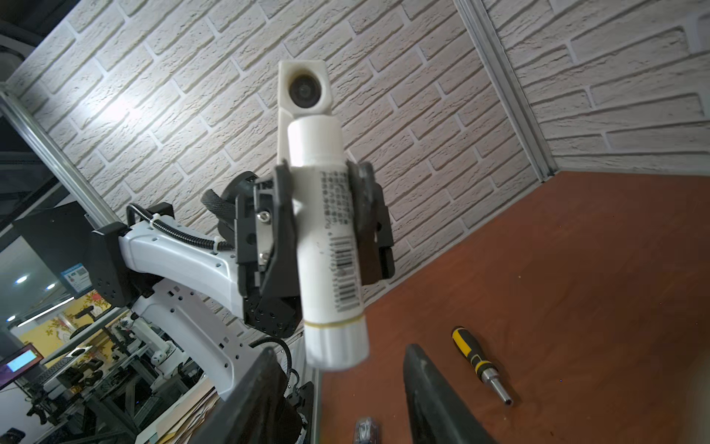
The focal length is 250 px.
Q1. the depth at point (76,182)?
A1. It's 62.4 cm away.

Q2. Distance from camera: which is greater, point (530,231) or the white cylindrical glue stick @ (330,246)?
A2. The more distant is point (530,231).

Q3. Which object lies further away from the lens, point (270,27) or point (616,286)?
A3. Point (270,27) is deeper.

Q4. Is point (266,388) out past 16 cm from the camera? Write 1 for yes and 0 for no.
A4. 0

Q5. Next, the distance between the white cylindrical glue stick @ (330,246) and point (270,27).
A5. About 67.4 cm apart.

